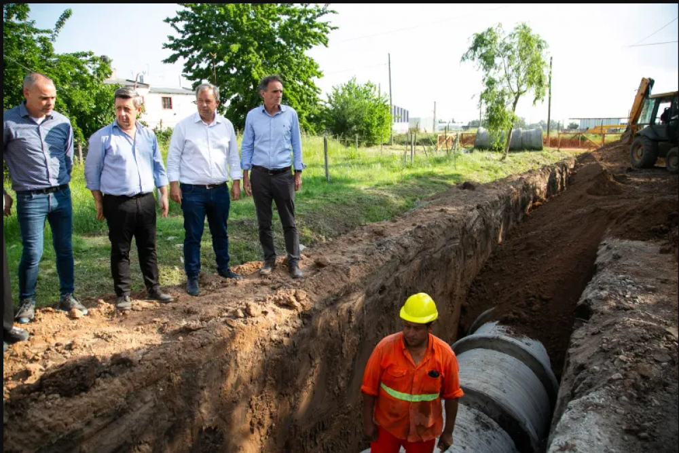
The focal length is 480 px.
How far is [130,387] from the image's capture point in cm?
308

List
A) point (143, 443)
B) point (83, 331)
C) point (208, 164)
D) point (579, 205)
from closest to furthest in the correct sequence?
1. point (143, 443)
2. point (83, 331)
3. point (208, 164)
4. point (579, 205)

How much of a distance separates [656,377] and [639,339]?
1.66ft

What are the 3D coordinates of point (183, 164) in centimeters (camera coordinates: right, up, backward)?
(-150, 60, -463)

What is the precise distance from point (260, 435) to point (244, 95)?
60.2 feet

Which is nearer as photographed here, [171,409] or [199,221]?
[171,409]

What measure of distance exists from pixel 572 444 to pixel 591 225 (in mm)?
6365

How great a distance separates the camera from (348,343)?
5.02 meters

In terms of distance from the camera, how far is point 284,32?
21406 mm

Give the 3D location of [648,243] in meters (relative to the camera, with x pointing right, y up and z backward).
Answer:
(4.23, -0.23, -6.56)

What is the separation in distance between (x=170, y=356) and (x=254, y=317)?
2.67 ft

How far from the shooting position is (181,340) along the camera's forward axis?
3566mm

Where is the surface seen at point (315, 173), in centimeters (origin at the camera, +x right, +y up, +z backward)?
(-66, 145, -1312)

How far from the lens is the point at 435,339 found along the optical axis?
3.26m

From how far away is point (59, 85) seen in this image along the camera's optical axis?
10523mm

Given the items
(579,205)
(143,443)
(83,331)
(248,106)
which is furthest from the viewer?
(248,106)

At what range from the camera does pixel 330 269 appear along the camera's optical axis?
5.21m

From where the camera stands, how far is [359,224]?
902 cm

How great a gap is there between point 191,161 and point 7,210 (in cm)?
154

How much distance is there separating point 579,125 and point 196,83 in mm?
49612

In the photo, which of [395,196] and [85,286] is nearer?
[85,286]

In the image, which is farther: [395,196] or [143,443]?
[395,196]

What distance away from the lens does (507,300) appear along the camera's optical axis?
698 cm
